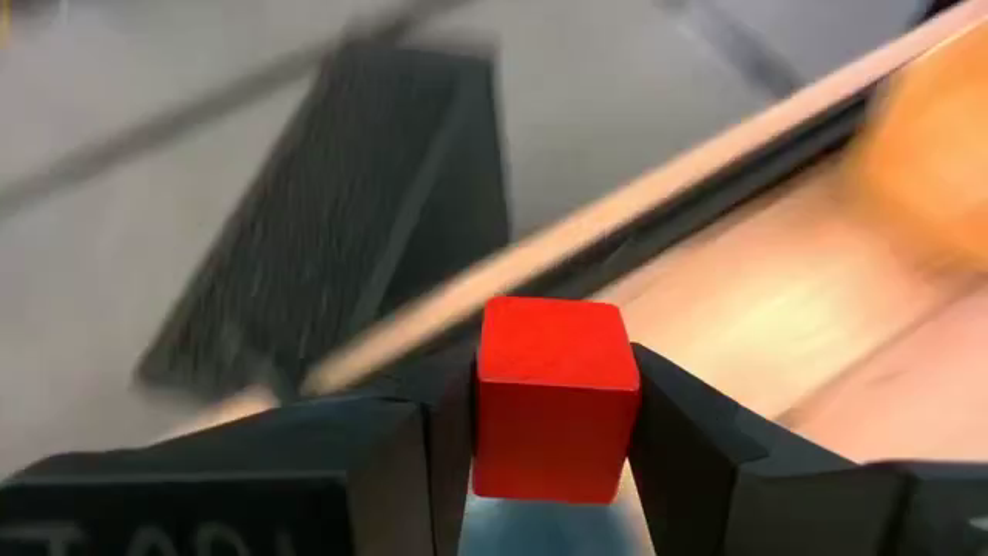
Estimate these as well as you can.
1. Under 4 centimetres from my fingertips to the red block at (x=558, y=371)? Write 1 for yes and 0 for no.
1
